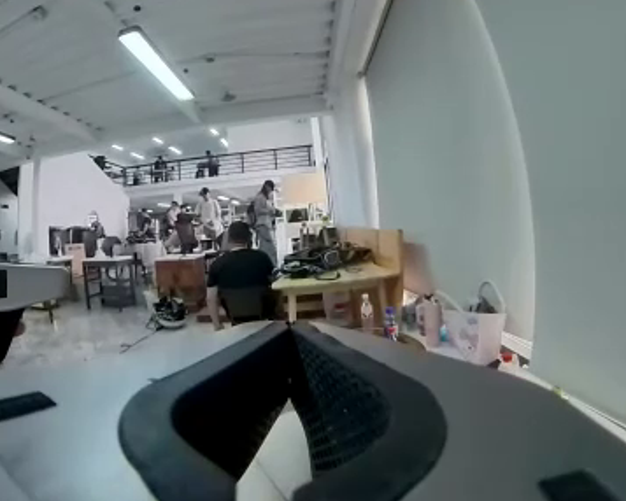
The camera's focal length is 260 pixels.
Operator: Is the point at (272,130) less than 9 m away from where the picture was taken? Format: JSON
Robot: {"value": true}
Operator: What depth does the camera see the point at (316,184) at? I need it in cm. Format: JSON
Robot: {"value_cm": 453.8}
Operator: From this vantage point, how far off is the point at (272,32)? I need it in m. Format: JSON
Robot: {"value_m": 1.827}
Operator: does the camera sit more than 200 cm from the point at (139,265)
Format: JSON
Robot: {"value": true}
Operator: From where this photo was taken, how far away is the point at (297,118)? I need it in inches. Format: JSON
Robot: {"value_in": 129.7}
